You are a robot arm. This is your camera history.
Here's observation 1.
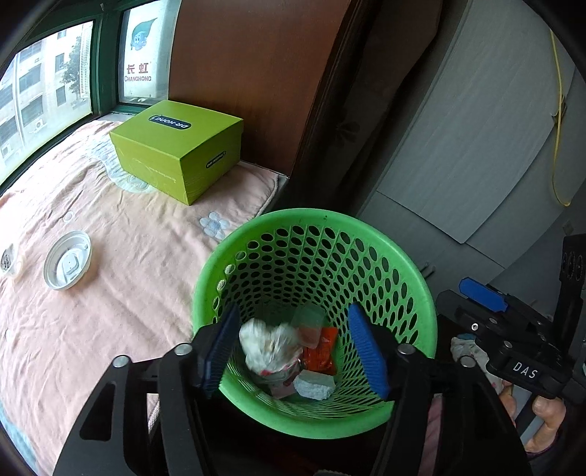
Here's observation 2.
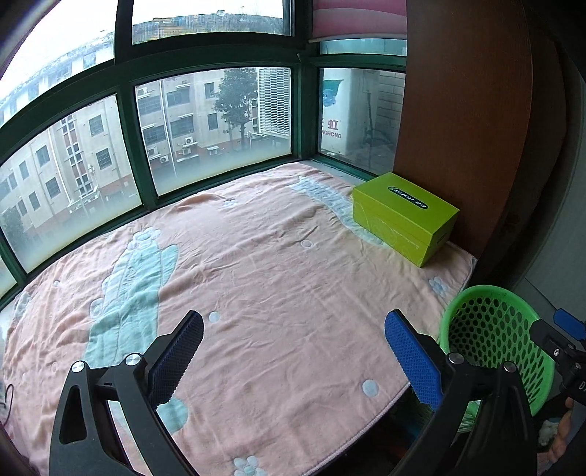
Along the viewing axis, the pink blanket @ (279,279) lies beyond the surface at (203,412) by 0.18 m.
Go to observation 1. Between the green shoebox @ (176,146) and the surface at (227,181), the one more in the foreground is the green shoebox @ (176,146).
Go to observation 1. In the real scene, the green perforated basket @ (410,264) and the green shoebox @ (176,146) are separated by 0.35 m, point to point.
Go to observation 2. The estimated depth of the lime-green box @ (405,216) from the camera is 0.38 m.
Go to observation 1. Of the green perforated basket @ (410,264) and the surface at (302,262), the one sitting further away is the surface at (302,262).
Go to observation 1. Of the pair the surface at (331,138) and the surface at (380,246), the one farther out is the surface at (331,138).
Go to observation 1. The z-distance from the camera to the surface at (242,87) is 0.30 m.
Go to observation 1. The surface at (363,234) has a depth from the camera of 0.30 m.
